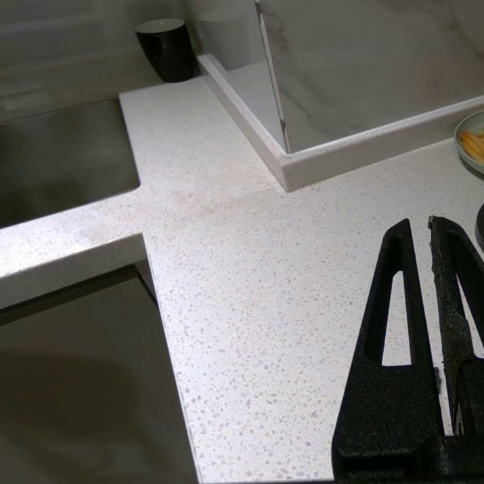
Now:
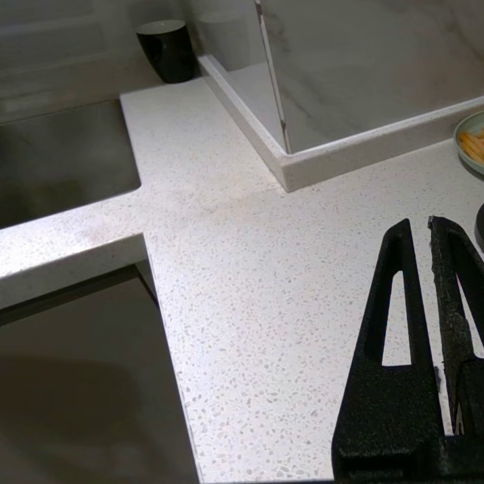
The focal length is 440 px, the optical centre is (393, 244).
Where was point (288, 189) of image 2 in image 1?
[288, 189]
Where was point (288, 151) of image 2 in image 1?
[288, 151]
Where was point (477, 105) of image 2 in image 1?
[477, 104]
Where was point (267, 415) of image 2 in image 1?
[266, 416]
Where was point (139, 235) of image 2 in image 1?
[139, 235]
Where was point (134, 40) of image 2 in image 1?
[133, 39]
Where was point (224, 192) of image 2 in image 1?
[223, 192]
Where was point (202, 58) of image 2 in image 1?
[201, 57]
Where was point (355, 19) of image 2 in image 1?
[354, 18]
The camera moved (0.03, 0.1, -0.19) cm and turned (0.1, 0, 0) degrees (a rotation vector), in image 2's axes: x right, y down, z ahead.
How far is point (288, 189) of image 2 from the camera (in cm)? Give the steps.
Same point in image 1: (288, 189)
Lens distortion: small
Without the rotation = (288, 189) rotated by (-0.1, 0, 0) degrees = (288, 190)
Parallax in y = 190 − 189 = 1 px, too small to triangulate
Depth ≈ 55.6 cm
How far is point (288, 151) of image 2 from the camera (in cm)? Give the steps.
Same point in image 1: (288, 151)
Lens distortion: small
Without the rotation = (288, 151) rotated by (-0.1, 0, 0) degrees = (288, 152)
Parallax in y = 152 − 151 = 1 px, too small to triangulate
Depth ≈ 54.5 cm
